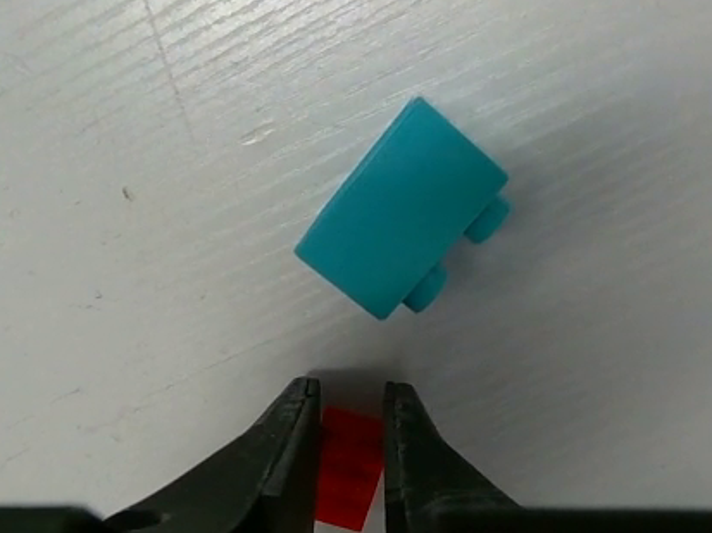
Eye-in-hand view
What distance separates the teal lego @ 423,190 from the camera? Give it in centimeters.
Looks like 10.6 centimeters.
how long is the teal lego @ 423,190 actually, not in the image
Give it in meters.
It's 0.032 meters long.
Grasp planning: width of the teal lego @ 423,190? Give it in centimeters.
Just about 1.9 centimeters.
